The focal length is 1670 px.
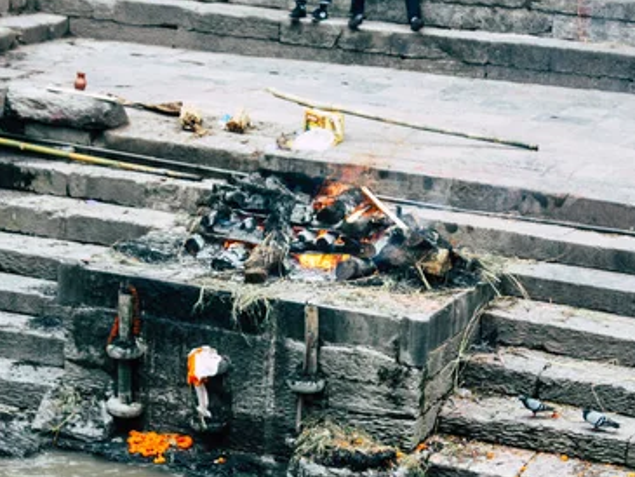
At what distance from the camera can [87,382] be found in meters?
10.5

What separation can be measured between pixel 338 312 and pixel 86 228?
2.72m

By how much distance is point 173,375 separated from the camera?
33.7 ft

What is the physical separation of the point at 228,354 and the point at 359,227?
124 centimetres

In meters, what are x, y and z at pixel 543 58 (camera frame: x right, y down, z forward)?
(1.98, -1.58, 14.61)

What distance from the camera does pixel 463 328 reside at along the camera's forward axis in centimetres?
1024

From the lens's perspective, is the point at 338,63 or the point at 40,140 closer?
the point at 40,140

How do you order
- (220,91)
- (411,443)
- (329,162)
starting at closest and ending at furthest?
(411,443) < (329,162) < (220,91)

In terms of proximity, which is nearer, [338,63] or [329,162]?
[329,162]

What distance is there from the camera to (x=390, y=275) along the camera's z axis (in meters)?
10.3

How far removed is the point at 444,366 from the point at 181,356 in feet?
5.26

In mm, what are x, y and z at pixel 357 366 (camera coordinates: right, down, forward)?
(234, 747, 9775)

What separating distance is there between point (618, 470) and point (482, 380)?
1.11m

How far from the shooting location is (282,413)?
10.1 metres

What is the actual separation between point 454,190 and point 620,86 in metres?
3.60

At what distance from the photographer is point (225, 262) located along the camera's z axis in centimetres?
1041

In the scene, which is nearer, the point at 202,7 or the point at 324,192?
the point at 324,192

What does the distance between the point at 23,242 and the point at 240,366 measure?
244 centimetres

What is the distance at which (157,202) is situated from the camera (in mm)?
11888

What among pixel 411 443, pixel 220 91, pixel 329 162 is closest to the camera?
pixel 411 443

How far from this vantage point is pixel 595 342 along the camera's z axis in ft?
33.3

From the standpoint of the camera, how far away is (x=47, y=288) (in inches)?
450

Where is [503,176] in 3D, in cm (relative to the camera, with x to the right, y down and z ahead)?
(128, -42, 1148)
